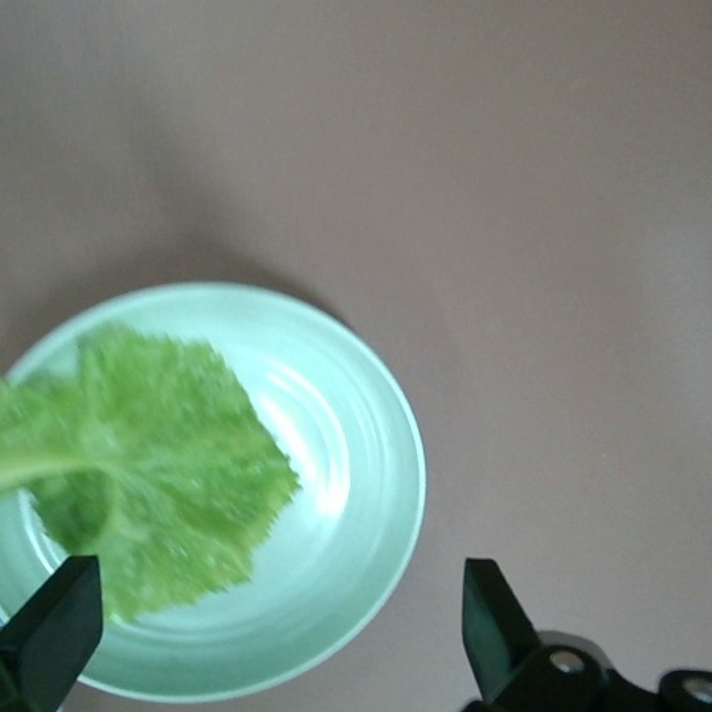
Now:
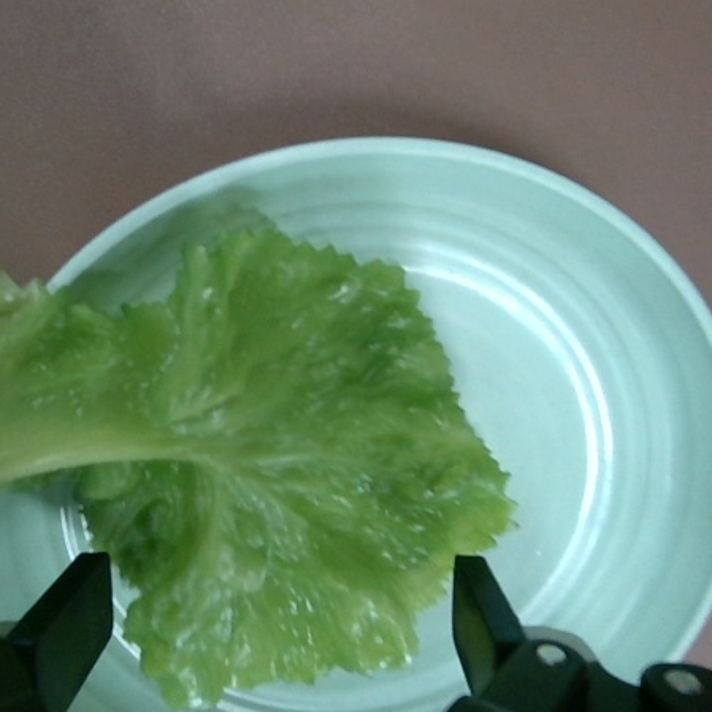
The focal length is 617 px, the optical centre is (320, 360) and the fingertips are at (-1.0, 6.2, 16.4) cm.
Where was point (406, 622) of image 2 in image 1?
[244, 555]
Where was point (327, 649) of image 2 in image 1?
[198, 578]
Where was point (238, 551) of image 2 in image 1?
[132, 518]
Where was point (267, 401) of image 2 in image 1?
[140, 430]
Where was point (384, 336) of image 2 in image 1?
[207, 387]
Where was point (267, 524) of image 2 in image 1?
[148, 501]
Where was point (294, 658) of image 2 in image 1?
[178, 588]
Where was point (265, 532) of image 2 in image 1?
[148, 506]
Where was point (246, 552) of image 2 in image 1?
[137, 519]
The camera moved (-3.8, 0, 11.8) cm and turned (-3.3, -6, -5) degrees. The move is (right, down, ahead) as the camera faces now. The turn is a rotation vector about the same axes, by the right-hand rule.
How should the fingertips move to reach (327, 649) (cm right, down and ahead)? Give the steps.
In image 1: (198, 578)
Lens distortion: small
With the camera's turn undone = (198, 578) rotated by (3.3, 6, 5) degrees = (249, 527)
Shift in y = 527 - 649 = -122 px
Pixels from centre = 527 - 360 = 167 px
Depth = (focal length * move down - pixels from centre * move ahead) / shift = (617 * 0 - 167 * 11.8) / (-122) = (0 - 1970.6) / (-122) = -1970.6 / (-122) = 16.2 cm
Right of the camera = (x - centre x) * depth / focal length = (327 - 320) * 16.2 / 617 = 0.2 cm
Down from the camera = (y - centre y) * depth / focal length = (649 - 360) * 16.2 / 617 = 7.6 cm
Offset = (right, down, depth) - fingertips = (0.2, 7.6, 16.2) - (-1.0, 6.2, 16.4) = (1.2, 1.4, -0.2) cm
Would the fingertips close on that exact spot? maybe
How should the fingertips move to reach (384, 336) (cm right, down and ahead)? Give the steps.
In image 1: (207, 387)
Lens distortion: small
With the camera's turn undone = (207, 387) rotated by (3.3, 6, 5) degrees = (272, 344)
Shift in x = 272 - 384 = -112 px
Pixels from centre = 272 - 320 = -48 px
Depth = (focal length * move right - pixels from centre * move ahead) / shift = (617 * (-3.8) - (-48) * 11.8) / (-112) = (-2344.6 - (-566.4)) / (-112) = -1778.2 / (-112) = 15.9 cm
Right of the camera = (x - centre x) * depth / focal length = (384 - 320) * 15.9 / 617 = 1.6 cm
Down from the camera = (y - centre y) * depth / focal length = (336 - 360) * 15.9 / 617 = -0.6 cm
Offset = (right, down, depth) - fingertips = (1.6, -0.6, 15.9) - (-1.0, 6.2, 16.4) = (2.6, -6.8, -0.5) cm
Would the fingertips close on that exact spot? no
